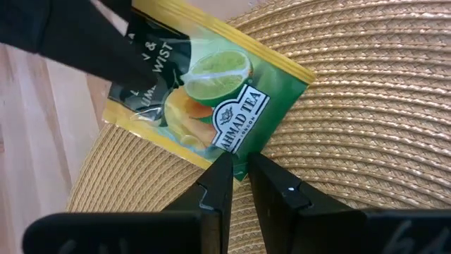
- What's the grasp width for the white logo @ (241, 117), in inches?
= 0.6
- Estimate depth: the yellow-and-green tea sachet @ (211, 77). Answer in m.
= 0.088
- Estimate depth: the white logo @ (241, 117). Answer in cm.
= 9.2
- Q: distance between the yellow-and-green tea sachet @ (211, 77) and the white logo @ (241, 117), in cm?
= 2.0
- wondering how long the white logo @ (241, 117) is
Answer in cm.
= 2.9
